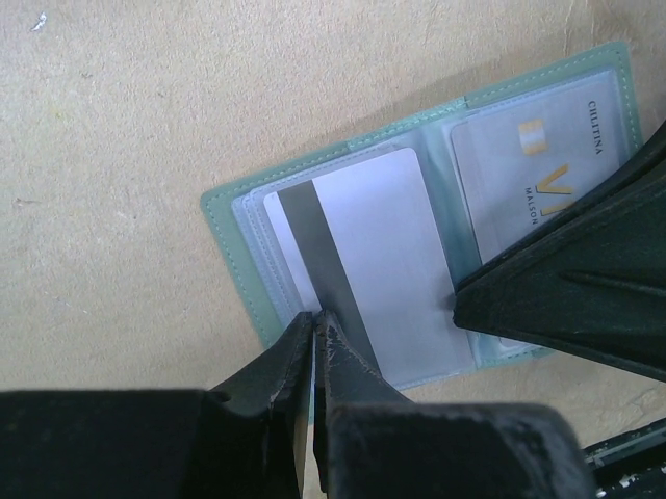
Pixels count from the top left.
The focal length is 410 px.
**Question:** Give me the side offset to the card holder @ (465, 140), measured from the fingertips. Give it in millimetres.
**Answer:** Right 53mm

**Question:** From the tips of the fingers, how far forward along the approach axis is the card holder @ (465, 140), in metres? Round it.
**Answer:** 0.04m

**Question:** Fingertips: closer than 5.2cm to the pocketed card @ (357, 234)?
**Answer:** Yes

